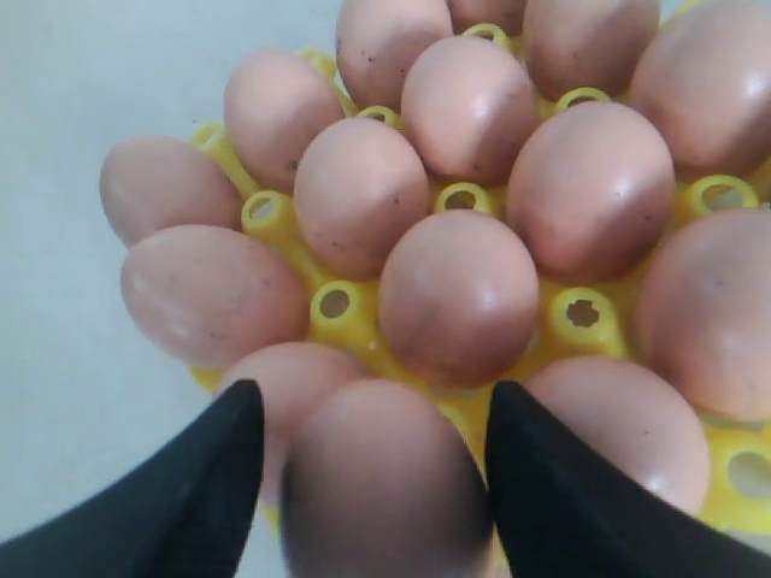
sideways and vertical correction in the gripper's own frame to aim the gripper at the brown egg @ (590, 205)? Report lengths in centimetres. right by 5.1 cm and up by 3.5 cm
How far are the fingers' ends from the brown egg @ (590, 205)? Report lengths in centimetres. 7.3 cm
